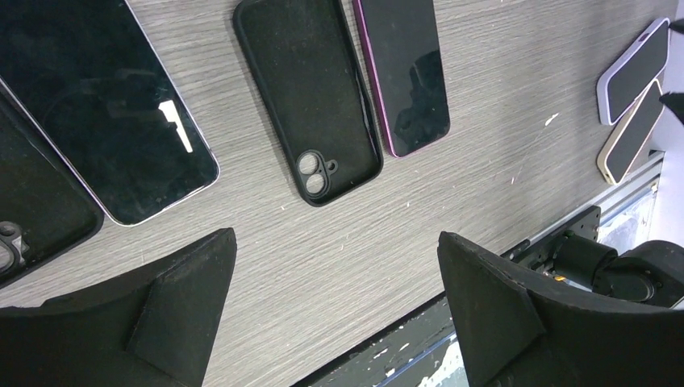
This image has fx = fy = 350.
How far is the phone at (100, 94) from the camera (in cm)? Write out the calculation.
Actual size ≈ 7.1 cm
Edges: (39, 130), (159, 61)
Size in pixels = sqrt((159 - 39)^2 + (130 - 61)^2) = 138 px
Distance from the camera = focal length * actual size / size in pixels = 350 * 7.1 / 138 = 18.0 cm
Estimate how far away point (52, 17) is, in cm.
17.3
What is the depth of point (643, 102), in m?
0.498
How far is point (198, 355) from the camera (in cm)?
11.2
